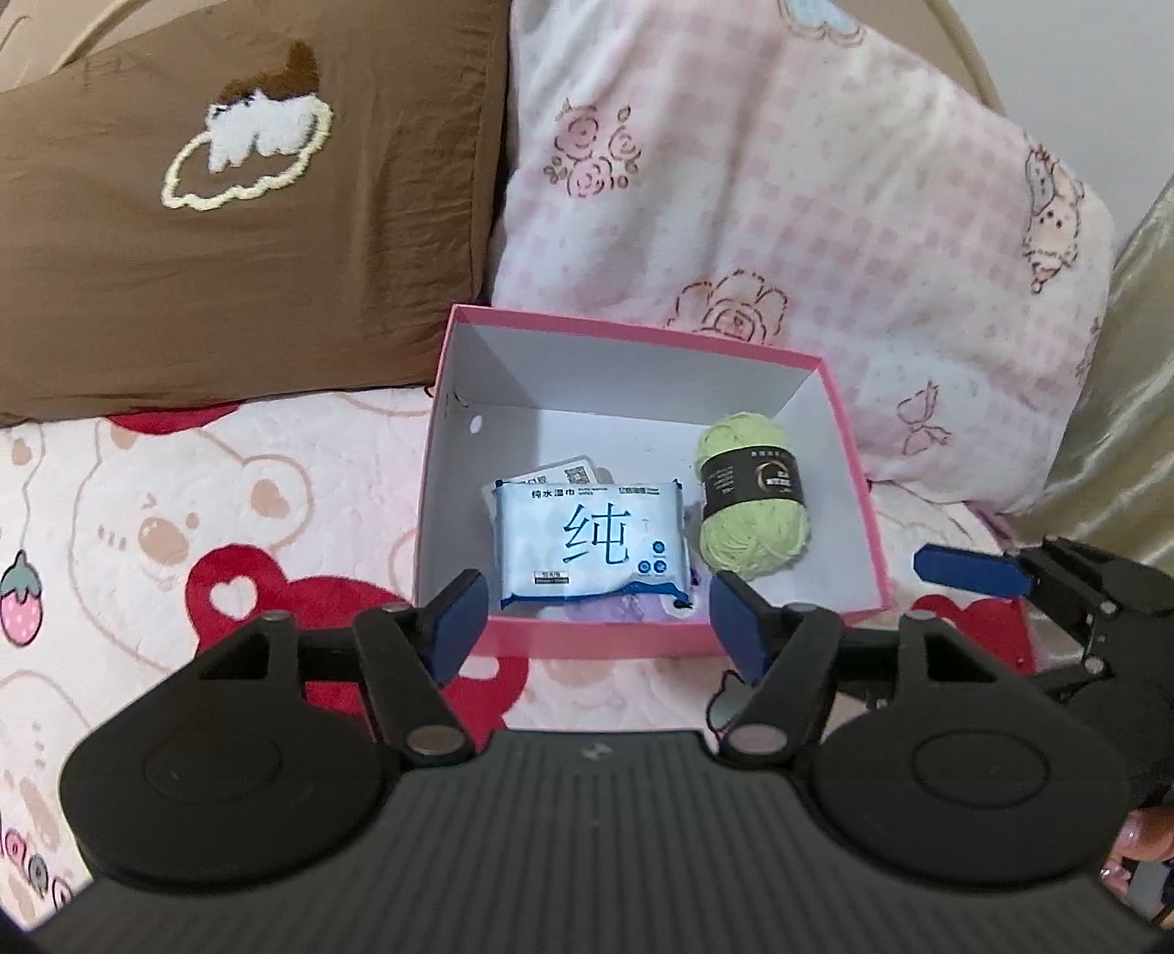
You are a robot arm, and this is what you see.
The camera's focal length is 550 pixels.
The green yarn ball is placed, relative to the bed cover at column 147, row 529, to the right in this shot.
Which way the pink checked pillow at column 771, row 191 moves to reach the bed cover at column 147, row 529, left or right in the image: left.
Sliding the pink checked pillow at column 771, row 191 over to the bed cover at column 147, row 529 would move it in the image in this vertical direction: down.
